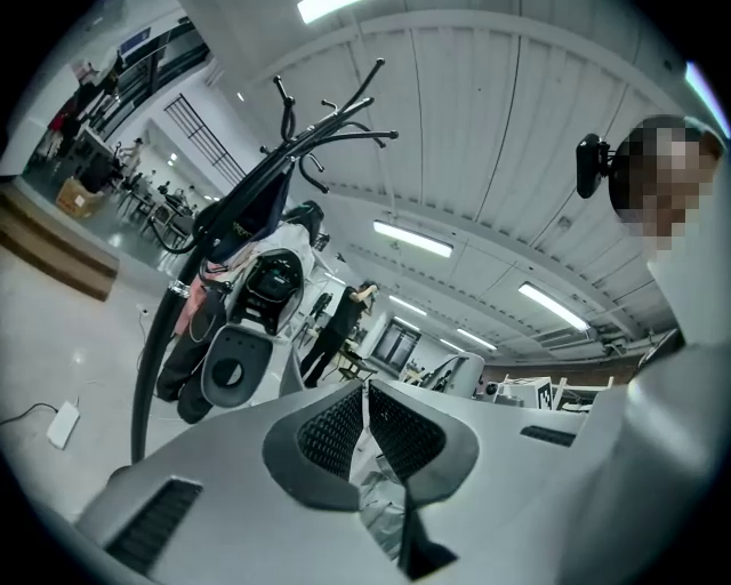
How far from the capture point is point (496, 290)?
262.3 centimetres

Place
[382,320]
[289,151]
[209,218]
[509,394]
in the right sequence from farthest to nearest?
[382,320] → [289,151] → [209,218] → [509,394]

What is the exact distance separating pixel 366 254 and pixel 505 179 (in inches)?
129.62

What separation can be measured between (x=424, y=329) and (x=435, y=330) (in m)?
0.33

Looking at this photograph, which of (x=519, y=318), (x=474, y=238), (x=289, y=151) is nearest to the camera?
(x=289, y=151)

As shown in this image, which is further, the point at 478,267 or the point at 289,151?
the point at 478,267

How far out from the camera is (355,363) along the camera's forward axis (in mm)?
2935

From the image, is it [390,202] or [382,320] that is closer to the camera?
[390,202]

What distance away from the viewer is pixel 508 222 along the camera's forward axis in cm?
150.1

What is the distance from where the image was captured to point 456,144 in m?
1.16

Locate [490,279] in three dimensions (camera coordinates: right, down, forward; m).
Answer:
(2.083, -0.246, 2.488)

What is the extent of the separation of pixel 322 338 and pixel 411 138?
2539mm

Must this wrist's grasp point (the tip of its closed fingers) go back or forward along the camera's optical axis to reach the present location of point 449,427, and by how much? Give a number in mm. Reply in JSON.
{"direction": "back", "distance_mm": 54}

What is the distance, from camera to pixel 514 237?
1.60m

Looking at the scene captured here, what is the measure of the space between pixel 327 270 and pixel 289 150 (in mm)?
3375

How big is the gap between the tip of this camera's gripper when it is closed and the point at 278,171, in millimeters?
432

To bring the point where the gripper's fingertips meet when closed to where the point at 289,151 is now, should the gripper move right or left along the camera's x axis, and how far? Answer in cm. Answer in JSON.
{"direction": "left", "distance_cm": 17.7}

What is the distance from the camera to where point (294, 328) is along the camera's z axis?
12.065ft

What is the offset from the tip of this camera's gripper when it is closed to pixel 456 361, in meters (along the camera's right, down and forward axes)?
(0.104, 0.029, 0.079)

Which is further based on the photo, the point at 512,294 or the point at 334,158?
the point at 512,294

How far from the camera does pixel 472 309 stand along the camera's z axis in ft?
11.14

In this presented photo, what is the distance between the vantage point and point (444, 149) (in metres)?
1.26

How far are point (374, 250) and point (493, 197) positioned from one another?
2803 mm

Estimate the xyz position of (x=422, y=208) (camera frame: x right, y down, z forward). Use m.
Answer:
(0.742, -1.104, 2.033)

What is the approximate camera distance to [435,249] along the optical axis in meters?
2.12

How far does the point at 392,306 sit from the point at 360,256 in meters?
1.56

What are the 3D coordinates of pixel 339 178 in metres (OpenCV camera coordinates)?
(-0.384, -1.817, 2.415)
